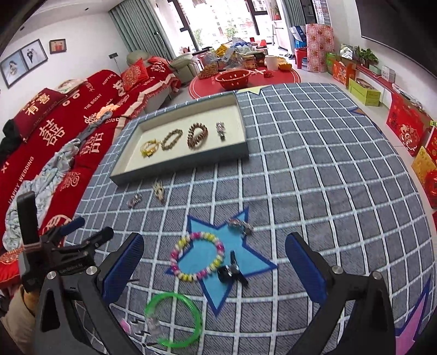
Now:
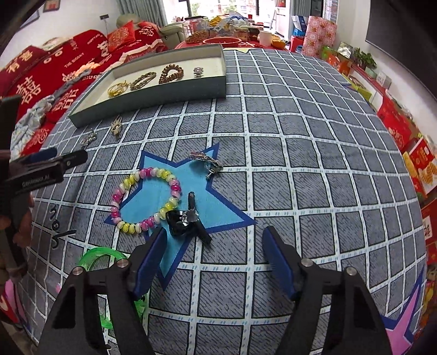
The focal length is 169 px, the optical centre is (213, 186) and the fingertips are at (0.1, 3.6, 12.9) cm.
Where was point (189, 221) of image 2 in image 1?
[232, 273]
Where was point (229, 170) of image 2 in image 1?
[258, 230]
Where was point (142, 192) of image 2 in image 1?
[193, 250]
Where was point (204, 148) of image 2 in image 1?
[237, 212]
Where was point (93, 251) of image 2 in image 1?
[159, 294]
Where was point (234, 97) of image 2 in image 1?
[256, 155]
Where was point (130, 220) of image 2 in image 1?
[188, 271]
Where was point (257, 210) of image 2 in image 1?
[279, 258]
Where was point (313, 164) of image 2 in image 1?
[323, 213]
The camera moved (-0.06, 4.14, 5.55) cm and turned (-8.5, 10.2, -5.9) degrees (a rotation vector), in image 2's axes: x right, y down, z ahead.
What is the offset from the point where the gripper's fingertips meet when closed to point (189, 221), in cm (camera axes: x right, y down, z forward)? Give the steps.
Match in image 1: (232, 273)
Lens distortion: too large to triangulate
Estimated depth ~ 11.8 cm
Right of the camera = (x - centre x) * depth / focal length = (189 - 213) * 11.8 / 169 = -1.7 cm
Down from the camera = (y - centre y) * depth / focal length = (221 - 186) * 11.8 / 169 = 2.4 cm
Offset = (right, down, depth) - fingertips = (-1.7, 2.4, 11.8) - (0.1, 3.6, 12.9) = (-1.8, -1.2, -1.1) cm
Would the fingertips close on that exact spot? maybe
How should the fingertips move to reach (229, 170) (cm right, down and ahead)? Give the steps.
Match in image 1: (258, 230)
Lens distortion: small
Corrected for the turn = (258, 230) rotated by (8.5, -10.2, 5.9) degrees = (223, 206)
Parallax in y = 206 - 170 = 36 px
Pixels from centre = 206 - 186 = 20 px
Depth = (focal length * move down - pixels from centre * move ahead) / parallax = (169 * 4.14 - 20 * 5.55) / 36 = (699.66 - 111) / 36 = 588.66 / 36 = 16.4 cm
Right of the camera = (x - centre x) * depth / focal length = (229 - 213) * 16.4 / 169 = 1.6 cm
Down from the camera = (y - centre y) * depth / focal length = (170 - 186) * 16.4 / 169 = -1.6 cm
Offset = (right, down, depth) - fingertips = (1.6, -1.6, 16.4) - (0.1, 3.6, 12.9) = (1.5, -5.2, 3.5) cm
Would the fingertips close on that exact spot? no
